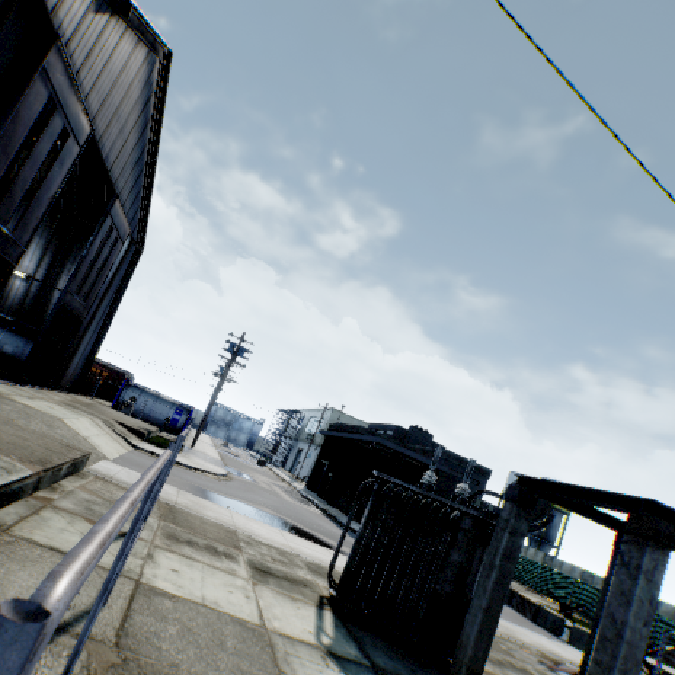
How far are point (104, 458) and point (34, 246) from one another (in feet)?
73.2

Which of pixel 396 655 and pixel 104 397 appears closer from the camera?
pixel 396 655

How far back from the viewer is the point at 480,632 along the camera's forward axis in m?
6.80

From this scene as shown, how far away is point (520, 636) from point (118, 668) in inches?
615

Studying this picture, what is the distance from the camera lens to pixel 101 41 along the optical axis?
1628cm

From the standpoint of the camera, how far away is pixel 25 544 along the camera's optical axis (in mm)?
5843

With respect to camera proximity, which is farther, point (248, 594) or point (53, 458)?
point (53, 458)

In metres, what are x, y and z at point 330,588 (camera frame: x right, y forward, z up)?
(-0.18, 9.75, -5.46)

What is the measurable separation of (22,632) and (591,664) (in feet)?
21.1

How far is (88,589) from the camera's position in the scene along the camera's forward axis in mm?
5404

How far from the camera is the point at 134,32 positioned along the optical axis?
1817cm

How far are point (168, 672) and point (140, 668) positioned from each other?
31 centimetres

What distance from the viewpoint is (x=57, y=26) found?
536 inches

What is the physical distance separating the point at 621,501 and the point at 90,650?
6.19m

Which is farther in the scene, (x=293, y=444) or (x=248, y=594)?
(x=293, y=444)

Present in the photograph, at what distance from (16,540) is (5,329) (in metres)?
26.1

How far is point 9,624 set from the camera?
21.0 inches

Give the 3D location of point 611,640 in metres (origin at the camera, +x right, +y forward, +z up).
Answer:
(2.90, 5.08, -3.27)

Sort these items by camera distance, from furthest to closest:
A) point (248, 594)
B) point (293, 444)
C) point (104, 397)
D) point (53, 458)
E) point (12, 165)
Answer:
point (293, 444) > point (104, 397) > point (12, 165) > point (53, 458) > point (248, 594)

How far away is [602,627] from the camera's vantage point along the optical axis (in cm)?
523

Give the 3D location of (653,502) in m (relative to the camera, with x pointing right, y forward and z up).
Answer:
(3.49, 5.46, -1.87)

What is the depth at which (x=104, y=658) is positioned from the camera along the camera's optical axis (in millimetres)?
4206

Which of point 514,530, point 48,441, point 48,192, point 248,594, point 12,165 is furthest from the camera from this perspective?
point 48,192
